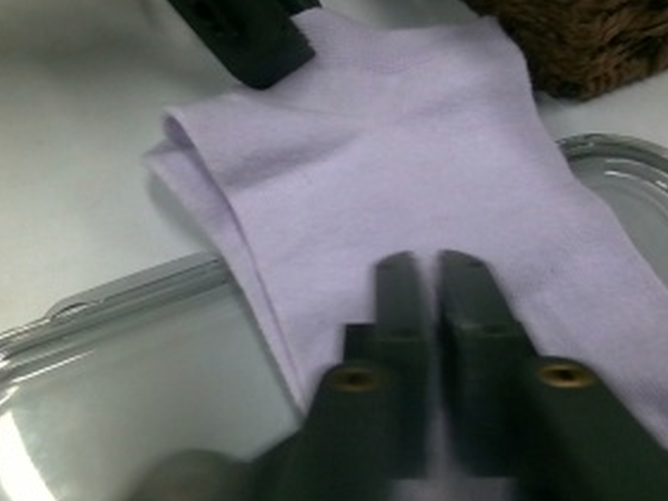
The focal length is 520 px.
### what's the real distance the surface at (118,87) to the surface at (378,139)
about 9.7 cm

### Estimate depth: the surface at (51,242).
about 14.7 cm

### At what distance from the camera does the surface at (10,254) appear?
about 14.7 cm

### the surface at (118,87) vs the surface at (378,139), which is further away
the surface at (118,87)

